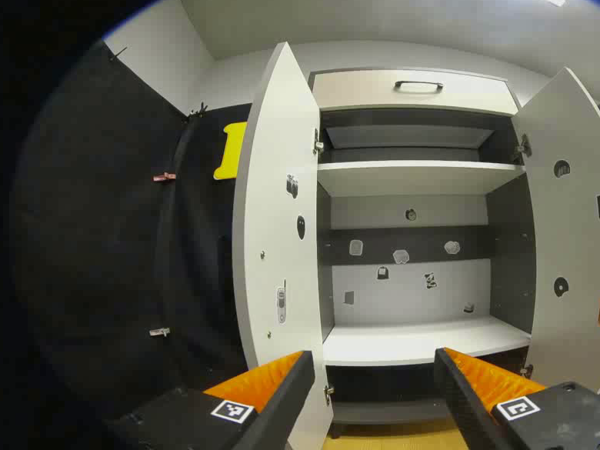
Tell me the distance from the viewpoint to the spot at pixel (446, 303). 587 millimeters.
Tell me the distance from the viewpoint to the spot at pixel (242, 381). 104 millimeters.
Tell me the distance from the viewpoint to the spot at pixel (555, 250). 255 millimeters.
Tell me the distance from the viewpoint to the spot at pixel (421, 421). 324 millimeters.
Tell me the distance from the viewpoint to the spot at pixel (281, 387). 99 millimeters.
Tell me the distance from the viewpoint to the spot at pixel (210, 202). 1006 millimeters.
